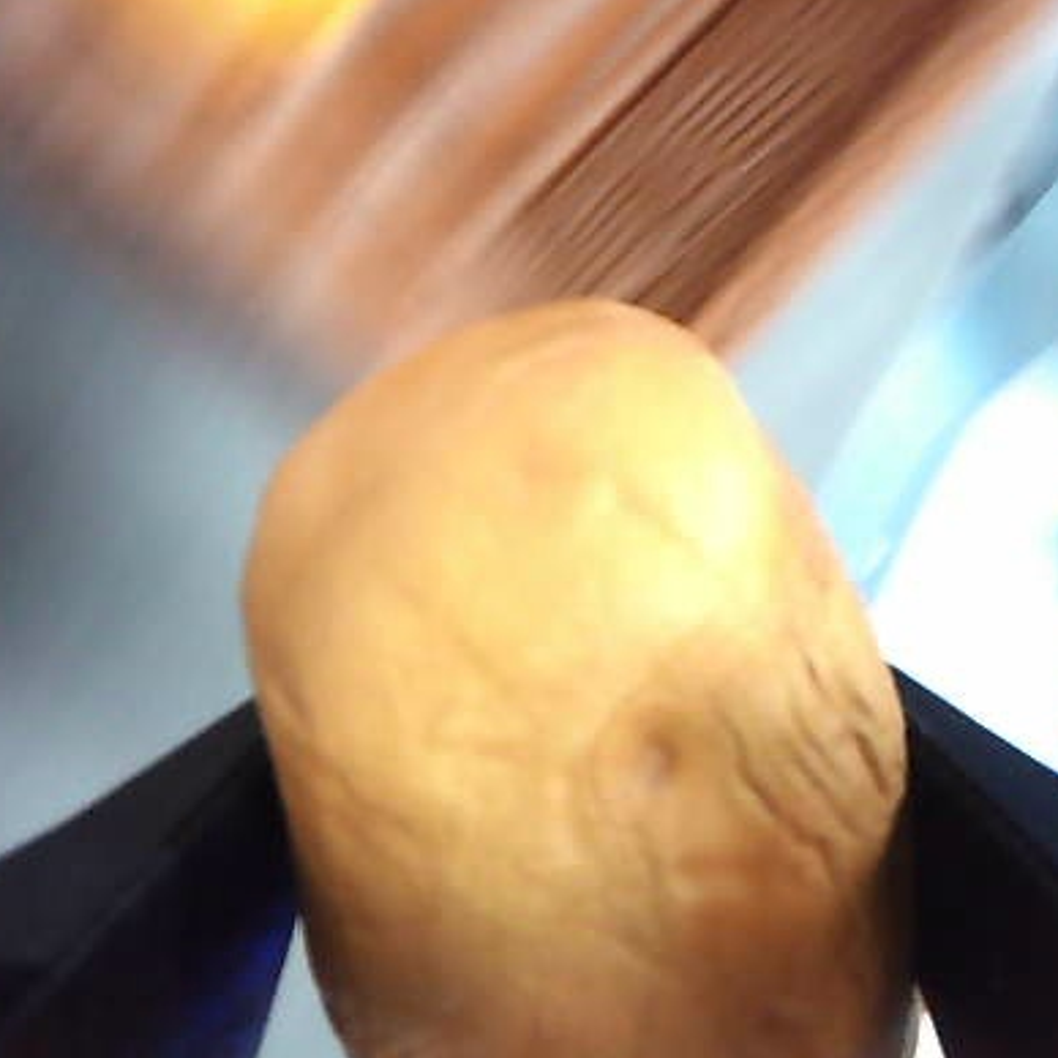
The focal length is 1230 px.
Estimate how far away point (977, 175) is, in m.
0.48
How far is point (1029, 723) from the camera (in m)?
0.41
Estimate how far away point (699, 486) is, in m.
0.09
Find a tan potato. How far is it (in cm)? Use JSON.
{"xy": [582, 707], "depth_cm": 8.8}
